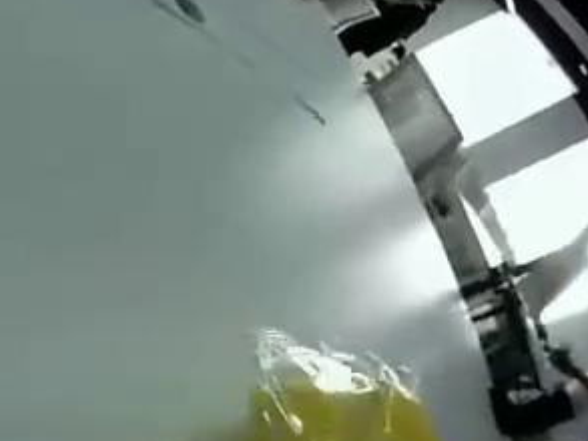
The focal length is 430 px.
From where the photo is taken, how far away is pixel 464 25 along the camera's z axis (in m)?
4.859

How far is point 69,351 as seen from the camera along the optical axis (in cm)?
13.3

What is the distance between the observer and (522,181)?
4166mm

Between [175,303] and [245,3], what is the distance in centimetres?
49.9

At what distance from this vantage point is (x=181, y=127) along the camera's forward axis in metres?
0.267

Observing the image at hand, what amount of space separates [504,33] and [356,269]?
5516 mm

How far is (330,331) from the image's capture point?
0.299 metres

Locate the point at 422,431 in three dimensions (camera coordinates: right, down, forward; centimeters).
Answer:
(8.0, 12.9, 23.0)

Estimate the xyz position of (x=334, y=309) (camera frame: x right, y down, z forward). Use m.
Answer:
(0.031, 0.069, 0.321)

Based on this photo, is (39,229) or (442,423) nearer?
(39,229)

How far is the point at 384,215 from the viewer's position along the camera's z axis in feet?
1.915

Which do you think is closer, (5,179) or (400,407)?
(5,179)

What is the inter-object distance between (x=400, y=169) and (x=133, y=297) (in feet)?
2.544

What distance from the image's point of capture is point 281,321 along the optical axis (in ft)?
0.837

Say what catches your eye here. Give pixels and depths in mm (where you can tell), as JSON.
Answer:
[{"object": "small round port", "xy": [183, 7], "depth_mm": 366}, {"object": "bagged yellow block", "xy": [338, 425]}]

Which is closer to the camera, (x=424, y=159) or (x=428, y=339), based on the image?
(x=428, y=339)

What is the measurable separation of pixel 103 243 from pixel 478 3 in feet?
19.941

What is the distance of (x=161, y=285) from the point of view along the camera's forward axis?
189 mm
